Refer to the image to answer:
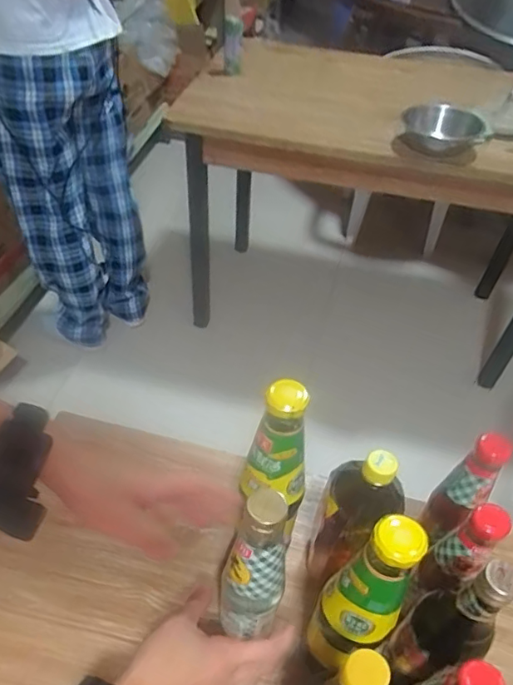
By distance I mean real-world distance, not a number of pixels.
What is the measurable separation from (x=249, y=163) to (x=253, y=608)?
4.363ft

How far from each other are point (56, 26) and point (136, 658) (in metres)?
1.320

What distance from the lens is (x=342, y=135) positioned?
1486 mm

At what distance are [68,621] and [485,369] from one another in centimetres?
169.2

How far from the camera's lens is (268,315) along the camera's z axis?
2526 mm

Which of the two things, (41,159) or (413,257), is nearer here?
(41,159)

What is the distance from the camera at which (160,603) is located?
1.843 feet

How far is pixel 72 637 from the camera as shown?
523mm

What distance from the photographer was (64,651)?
51.1 centimetres

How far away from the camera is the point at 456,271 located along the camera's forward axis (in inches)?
95.41

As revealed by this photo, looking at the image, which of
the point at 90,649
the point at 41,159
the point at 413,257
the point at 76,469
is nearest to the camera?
the point at 76,469

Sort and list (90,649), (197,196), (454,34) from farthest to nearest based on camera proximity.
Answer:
1. (454,34)
2. (197,196)
3. (90,649)

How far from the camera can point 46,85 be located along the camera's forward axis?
1.306 meters

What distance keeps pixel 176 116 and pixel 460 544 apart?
1.298 metres

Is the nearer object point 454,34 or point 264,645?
point 264,645

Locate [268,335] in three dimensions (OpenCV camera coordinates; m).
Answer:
(0.043, 0.016, 2.532)

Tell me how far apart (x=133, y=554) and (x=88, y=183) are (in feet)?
4.088

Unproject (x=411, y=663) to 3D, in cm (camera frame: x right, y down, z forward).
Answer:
(14.5, 30.4, 45.1)

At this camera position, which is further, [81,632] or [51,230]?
[51,230]

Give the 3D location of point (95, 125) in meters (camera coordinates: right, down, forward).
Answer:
(-0.430, -0.530, 1.521)

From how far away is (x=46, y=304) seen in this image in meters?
1.946

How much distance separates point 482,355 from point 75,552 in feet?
6.671

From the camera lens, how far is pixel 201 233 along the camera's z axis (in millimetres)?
1697
